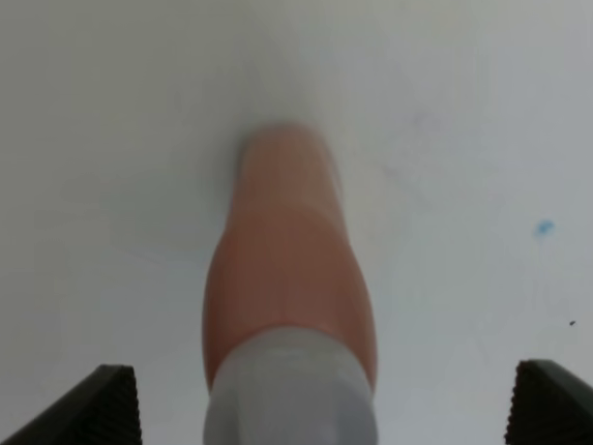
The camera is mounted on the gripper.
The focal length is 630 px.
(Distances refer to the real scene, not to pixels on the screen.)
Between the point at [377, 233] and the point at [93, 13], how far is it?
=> 3.9 inches
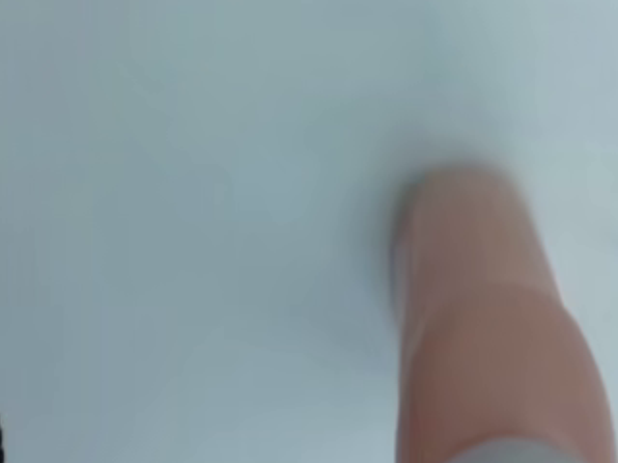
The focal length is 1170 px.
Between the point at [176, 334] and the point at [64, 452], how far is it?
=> 1.5 inches
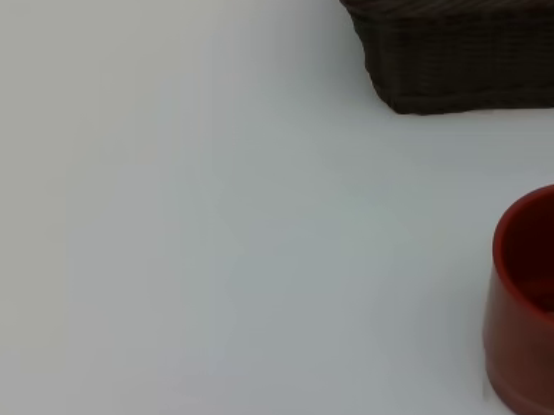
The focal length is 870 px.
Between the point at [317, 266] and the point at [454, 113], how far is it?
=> 6.0 inches
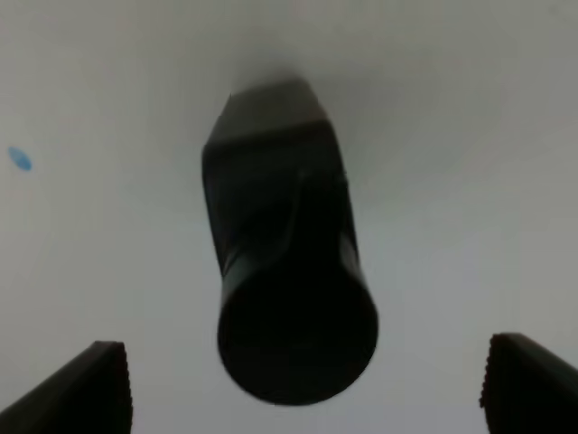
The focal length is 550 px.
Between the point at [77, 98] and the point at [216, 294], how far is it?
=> 4.0 inches
